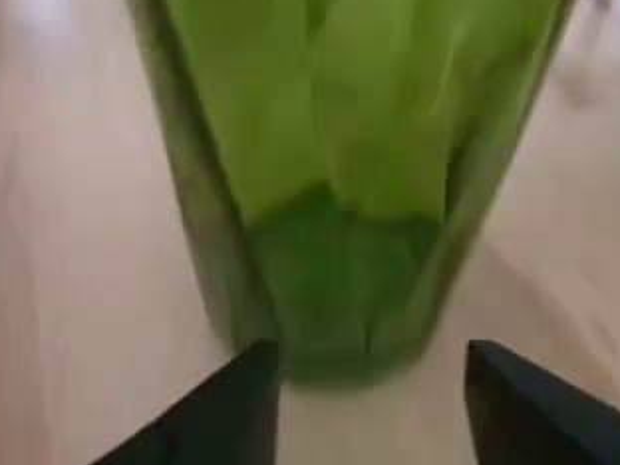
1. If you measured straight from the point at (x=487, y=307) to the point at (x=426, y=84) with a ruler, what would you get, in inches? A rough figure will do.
4 in
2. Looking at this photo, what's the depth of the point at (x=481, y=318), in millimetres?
165 mm
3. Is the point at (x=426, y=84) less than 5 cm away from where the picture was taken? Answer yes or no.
no
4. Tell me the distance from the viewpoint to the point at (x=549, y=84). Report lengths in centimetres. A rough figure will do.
25 cm
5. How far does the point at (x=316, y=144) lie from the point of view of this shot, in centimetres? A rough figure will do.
9 cm
